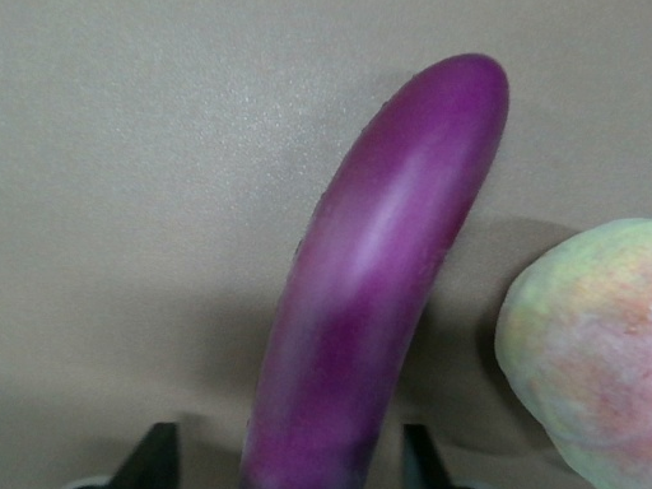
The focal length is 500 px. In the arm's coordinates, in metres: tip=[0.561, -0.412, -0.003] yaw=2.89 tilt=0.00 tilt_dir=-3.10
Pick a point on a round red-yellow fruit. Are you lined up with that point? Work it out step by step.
Round red-yellow fruit: at (610, 335)
Going straight down, the gripper lands at: (290, 444)
Error right in the image ≈ 0.079 m
Error up in the image ≈ 0.047 m
Image right, in the arm's axes = (cos(yaw), sin(yaw)) = (cos(2.89), sin(2.89)) = (-0.969, 0.249)
Image up, in the arm's axes = (-sin(yaw), cos(yaw)) = (-0.249, -0.969)
Move = error right · image right + error up · image up = 0.079 · (-0.969, 0.249) + 0.047 · (-0.249, -0.969) = (-0.088, -0.026) m
Target = tip + move = (0.561, -0.412) + (-0.088, -0.026) = (0.473, -0.438) m
Length of the move = √((-0.088)² + (-0.026)²) = 0.092 m
Lined up (within 0.02 m)? 0.092 ≥ 0.02, so no
